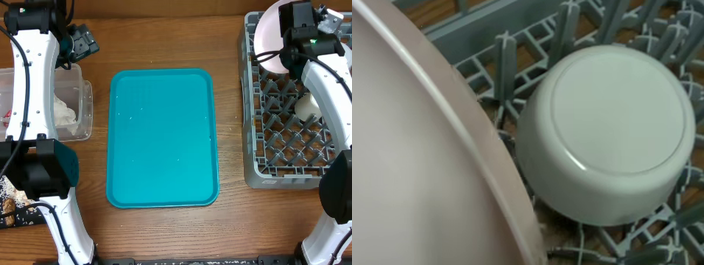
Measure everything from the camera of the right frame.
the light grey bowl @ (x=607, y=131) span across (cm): 10
